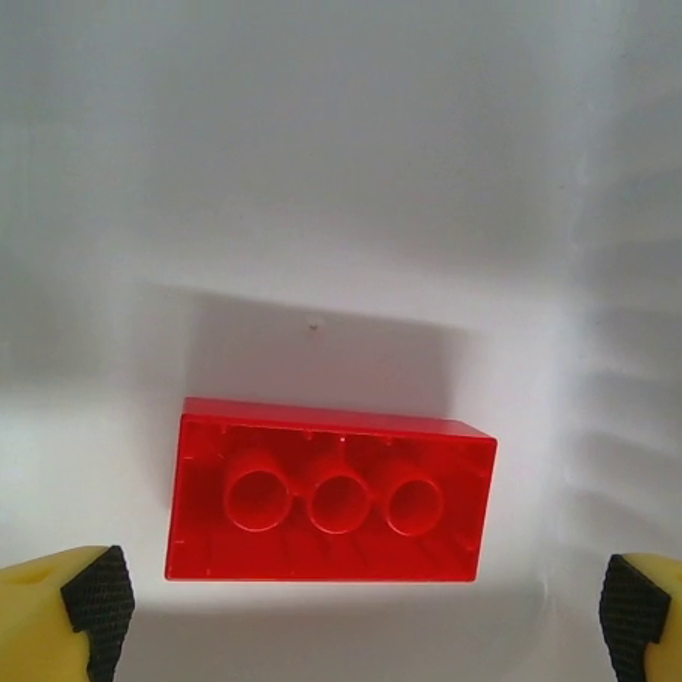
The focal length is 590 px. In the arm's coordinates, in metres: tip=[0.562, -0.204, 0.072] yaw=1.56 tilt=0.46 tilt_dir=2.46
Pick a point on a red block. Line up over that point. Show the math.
Red block: pixel (290, 493)
Where the gripper would land: (333, 530)
Gap right in the image ≈ -0.008 m
Gap up in the image ≈ 0.009 m
Image right, in the arm's axes = (cos(yaw), sin(yaw)) = (cos(1.56), sin(1.56)) = (0.011, 1.000)
Image up, in the arm's axes = (-sin(yaw), cos(yaw)) = (-1.000, 0.011)
Move = gap right × image right + gap up × image up = -0.008 × (0.011, 1.000) + 0.009 × (-1.000, 0.011) = (-0.009, -0.008) m
Target = tip + move = (0.562, -0.204) + (-0.009, -0.008) = (0.553, -0.212) m
Length of the move = √((-0.009)² + (-0.008)²) = 0.012 m
Lined up to begin with (within 0.02 m)? 0.012 < 0.02, so yes
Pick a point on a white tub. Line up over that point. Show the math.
White tub: pixel (553, 225)
Where the gripper would land: (333, 530)
Gap right in the image ≈ 0.059 m
Gap up in the image ≈ 0.064 m
Image right, in the arm's axes = (cos(yaw), sin(yaw)) = (cos(1.56), sin(1.56)) = (0.011, 1.000)
Image up, in the arm's axes = (-sin(yaw), cos(yaw)) = (-1.000, 0.011)
Move = gap right × image right + gap up × image up = 0.059 × (0.011, 1.000) + 0.064 × (-1.000, 0.011) = (-0.063, 0.060) m
Target = tip + move = (0.562, -0.204) + (-0.063, 0.060) = (0.499, -0.144) m
Length of the move = √((-0.063)² + 0.060²) = 0.087 m
Lined up to begin with (within 0.02 m)? 0.087 ≥ 0.02, so no
